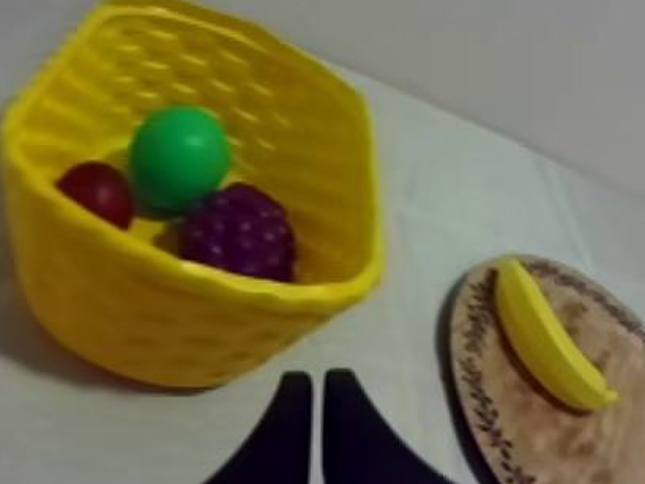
Prompt: The woven yellow basket at x=139, y=314 or the spot at pixel x=607, y=333, which one's closer?
Response: woven yellow basket at x=139, y=314

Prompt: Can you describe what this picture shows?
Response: A yellow basket holding a green ball, a dark red round item and a bumpy purple item sits on a pale surface near a round, patterned plate with a toy-like banana on it, with the dark tips of a gripper at the bottom.

Prompt: Any idea how far the woven yellow basket at x=139, y=314 is from the spot at pixel x=175, y=22 in millimetres? Digits only.
Response: 226

Prompt: The spot at pixel x=175, y=22 — depth in millimetres? Digits only.
Response: 378

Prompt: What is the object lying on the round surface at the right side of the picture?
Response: It is a yellow banana, probably a toy one.

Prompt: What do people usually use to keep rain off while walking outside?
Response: An umbrella or a raincoat

Prompt: please estimate depth for the spot at pixel x=103, y=114
In millimetres, please. Digits only.
Response: 377

